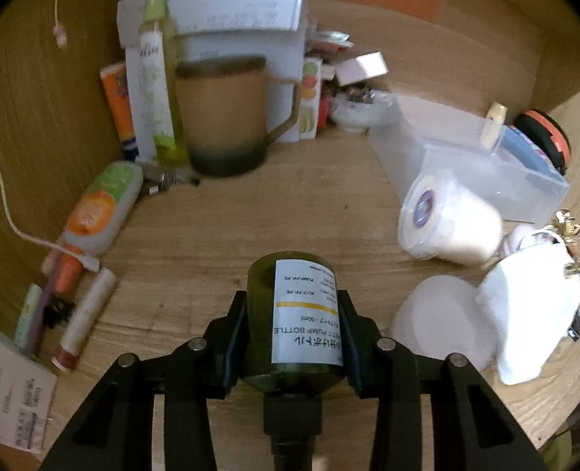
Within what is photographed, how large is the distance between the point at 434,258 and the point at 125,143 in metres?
0.36

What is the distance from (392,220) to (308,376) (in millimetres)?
165

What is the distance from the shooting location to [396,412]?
1.85 inches

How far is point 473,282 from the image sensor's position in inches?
6.10

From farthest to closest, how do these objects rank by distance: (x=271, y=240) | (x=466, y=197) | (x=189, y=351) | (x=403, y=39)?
(x=403, y=39)
(x=271, y=240)
(x=466, y=197)
(x=189, y=351)

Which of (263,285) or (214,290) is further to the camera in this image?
(214,290)

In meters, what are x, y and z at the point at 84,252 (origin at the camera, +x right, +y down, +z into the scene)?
(-0.165, 0.014, 0.147)

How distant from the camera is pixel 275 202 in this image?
21.5 centimetres

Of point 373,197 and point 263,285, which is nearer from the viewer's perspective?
point 263,285

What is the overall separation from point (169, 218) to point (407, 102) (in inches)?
12.20

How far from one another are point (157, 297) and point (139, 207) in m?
0.11

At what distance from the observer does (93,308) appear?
122 millimetres

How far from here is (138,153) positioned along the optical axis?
0.857 ft

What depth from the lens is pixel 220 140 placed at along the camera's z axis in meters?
0.21

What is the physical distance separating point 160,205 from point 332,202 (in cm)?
16.1

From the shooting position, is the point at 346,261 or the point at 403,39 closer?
the point at 346,261

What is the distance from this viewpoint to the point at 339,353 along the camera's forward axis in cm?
8.0

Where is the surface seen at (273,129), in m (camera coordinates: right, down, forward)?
(-0.019, -0.118, 0.258)

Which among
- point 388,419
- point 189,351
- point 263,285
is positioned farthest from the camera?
point 263,285

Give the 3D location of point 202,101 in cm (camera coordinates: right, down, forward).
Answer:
(-7.4, -11.3, 17.7)

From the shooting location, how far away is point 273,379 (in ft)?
0.23

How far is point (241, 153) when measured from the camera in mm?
226

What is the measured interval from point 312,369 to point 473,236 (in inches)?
5.39
